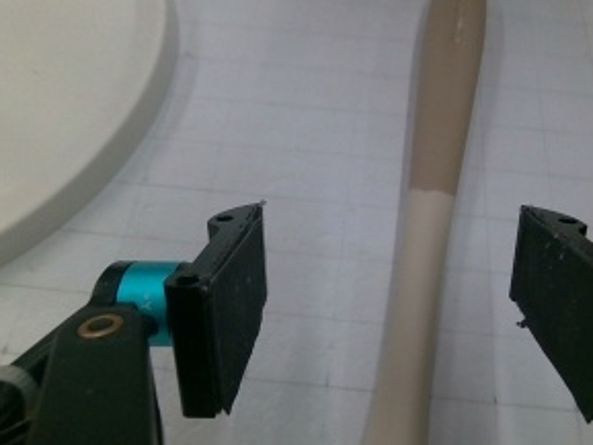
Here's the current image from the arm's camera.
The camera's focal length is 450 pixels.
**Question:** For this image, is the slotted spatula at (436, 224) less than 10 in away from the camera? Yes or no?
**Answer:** yes

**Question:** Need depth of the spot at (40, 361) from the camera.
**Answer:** Around 7.3 cm.

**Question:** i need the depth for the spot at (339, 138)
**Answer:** It's about 16.3 cm away.

